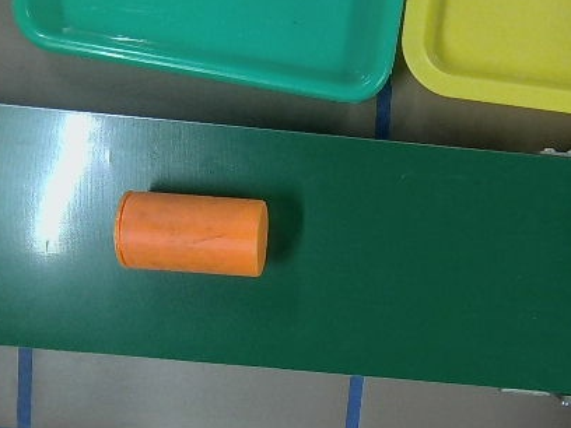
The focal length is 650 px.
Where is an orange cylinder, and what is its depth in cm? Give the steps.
Pixel: (175, 232)
Edge pixels: (115, 228), (266, 238)
Apparent size = sqrt((266 - 115)**2 + (238 - 228)**2) = 151 px
Real size ~ 8.7 cm
Depth = focal length * real size / apparent size = 650 * 8.7 / 151 = 37.5 cm
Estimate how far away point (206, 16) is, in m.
0.448
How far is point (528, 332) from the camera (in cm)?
41.7
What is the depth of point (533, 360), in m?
0.419
